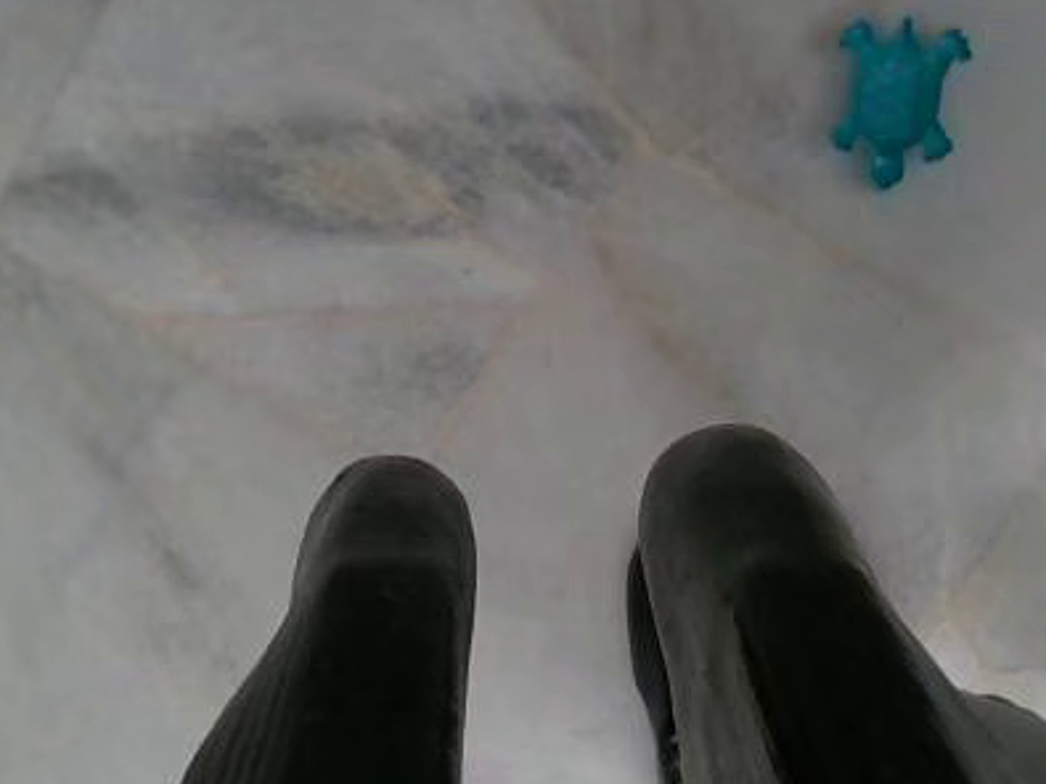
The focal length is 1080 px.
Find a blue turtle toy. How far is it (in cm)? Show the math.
Position in the image: (899, 75)
Edge pixels: (894, 184), (908, 18)
Apparent size = sqrt((908 - 894)**2 + (184 - 18)**2) = 167 px
Physical size ~ 9.0 cm
Distance from the camera = focal length * physical size / apparent size = 1080 * 9.0 / 167 = 58.2 cm
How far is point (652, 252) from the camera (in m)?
0.627
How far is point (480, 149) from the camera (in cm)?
63.4
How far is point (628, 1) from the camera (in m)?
0.620
